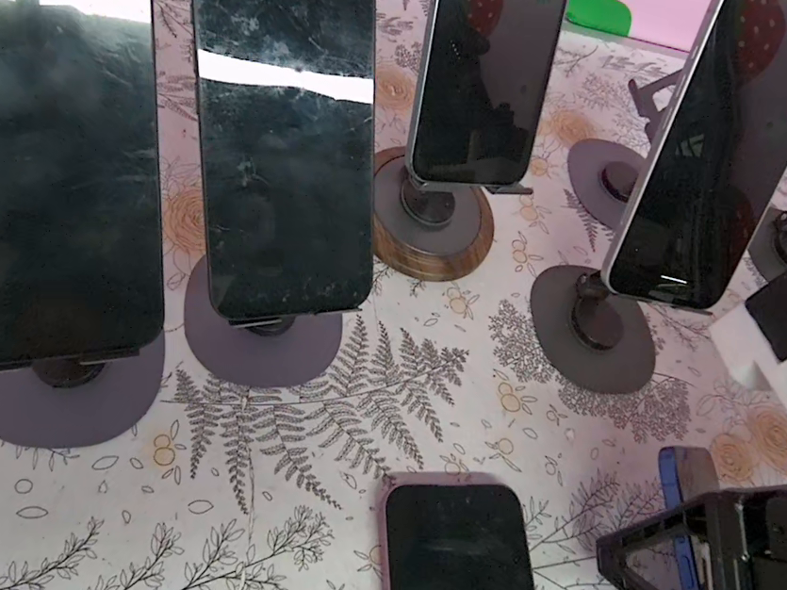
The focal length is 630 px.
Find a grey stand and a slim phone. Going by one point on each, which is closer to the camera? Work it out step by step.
Grey stand: pixel (595, 337), depth ~ 38.2 cm
Slim phone: pixel (771, 42), depth ~ 28.6 cm
Comparison: 28.6 < 38.2
Closer to the camera: slim phone
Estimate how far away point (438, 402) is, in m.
0.34
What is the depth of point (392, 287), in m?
0.37
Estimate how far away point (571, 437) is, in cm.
35.0
